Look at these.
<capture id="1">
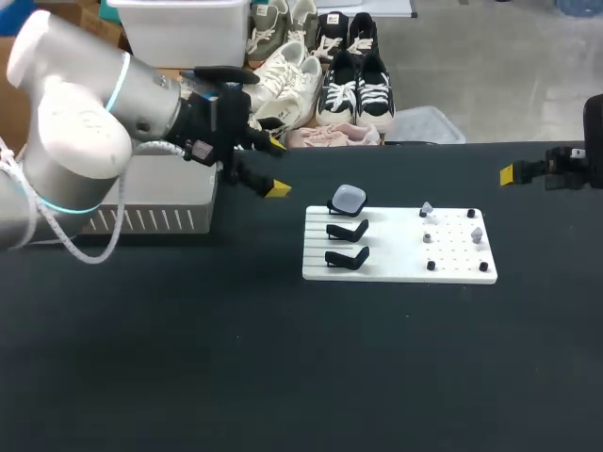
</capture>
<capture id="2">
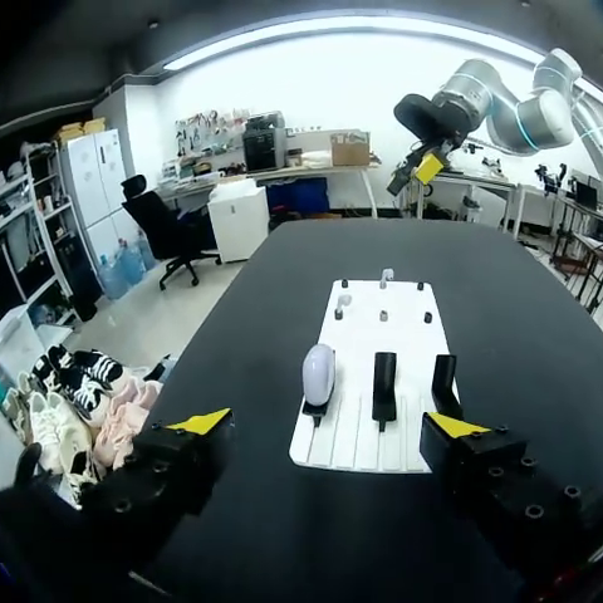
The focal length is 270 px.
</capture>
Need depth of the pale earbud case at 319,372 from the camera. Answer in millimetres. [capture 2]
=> ~221 millimetres
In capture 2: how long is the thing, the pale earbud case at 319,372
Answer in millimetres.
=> ~56 millimetres
